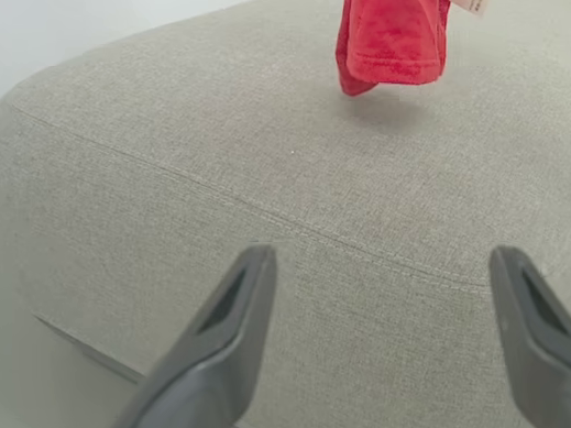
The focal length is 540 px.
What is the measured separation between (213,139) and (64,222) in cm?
14.7

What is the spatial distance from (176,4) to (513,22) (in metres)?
0.57

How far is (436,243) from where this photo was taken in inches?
13.52

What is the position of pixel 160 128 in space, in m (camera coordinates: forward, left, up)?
(0.437, 0.095, 0.066)

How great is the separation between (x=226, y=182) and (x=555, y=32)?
0.54m

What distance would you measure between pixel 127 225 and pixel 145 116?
9.0cm

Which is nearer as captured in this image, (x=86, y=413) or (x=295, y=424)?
(x=295, y=424)

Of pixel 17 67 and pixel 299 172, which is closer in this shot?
pixel 299 172

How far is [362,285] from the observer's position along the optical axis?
344mm

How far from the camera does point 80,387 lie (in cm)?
61.5

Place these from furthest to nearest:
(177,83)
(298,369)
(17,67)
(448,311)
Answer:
(17,67) → (177,83) → (298,369) → (448,311)

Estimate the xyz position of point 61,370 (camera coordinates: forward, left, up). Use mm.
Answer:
(634, 251, -177)

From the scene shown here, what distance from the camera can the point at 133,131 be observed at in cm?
44.0

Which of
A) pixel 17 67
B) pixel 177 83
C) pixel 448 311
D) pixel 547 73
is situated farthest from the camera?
pixel 17 67

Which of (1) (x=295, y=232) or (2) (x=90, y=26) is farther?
(2) (x=90, y=26)

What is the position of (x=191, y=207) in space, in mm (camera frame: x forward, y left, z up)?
(397, 65, 4)

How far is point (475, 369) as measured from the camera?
12.80 inches

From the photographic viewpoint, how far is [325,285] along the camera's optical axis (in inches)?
13.91

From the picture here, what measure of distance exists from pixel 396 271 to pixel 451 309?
42 millimetres

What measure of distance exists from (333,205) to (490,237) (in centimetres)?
10.8

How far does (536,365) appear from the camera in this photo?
0.261 ft

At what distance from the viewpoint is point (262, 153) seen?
40.5cm

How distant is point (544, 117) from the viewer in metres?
0.47
